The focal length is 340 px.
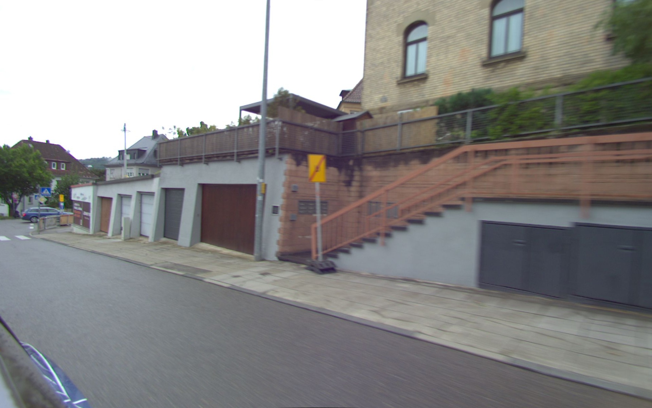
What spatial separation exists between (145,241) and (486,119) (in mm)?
15286

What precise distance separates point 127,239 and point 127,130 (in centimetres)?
2034

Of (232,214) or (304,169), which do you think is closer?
(304,169)

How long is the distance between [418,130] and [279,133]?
13.1ft

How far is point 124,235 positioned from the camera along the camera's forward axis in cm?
1937

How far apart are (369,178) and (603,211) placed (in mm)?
6386

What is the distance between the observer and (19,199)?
158 ft

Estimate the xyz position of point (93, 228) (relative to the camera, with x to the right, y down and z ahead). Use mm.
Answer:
(-14868, 1607, 22180)

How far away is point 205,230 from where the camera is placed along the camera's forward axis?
1307cm

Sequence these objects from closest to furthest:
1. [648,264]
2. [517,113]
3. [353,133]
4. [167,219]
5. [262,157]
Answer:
1. [648,264]
2. [517,113]
3. [262,157]
4. [353,133]
5. [167,219]

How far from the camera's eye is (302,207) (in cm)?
984

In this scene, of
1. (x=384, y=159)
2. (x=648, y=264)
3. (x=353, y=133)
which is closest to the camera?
(x=648, y=264)

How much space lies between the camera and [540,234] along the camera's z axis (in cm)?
521

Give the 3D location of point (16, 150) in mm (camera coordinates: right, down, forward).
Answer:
(-44039, -7334, 49071)

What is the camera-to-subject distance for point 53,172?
58.3m

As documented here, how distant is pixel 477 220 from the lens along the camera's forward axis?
5.88 metres

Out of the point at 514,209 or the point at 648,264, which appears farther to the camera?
the point at 514,209

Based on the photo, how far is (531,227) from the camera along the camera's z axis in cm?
532

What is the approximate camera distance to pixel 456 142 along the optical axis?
9233 millimetres

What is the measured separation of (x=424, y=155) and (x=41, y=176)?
56566mm

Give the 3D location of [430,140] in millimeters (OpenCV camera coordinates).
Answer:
(3081, -1702, 9510)

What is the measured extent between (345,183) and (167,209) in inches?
359

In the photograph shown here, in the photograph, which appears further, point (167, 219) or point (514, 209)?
point (167, 219)
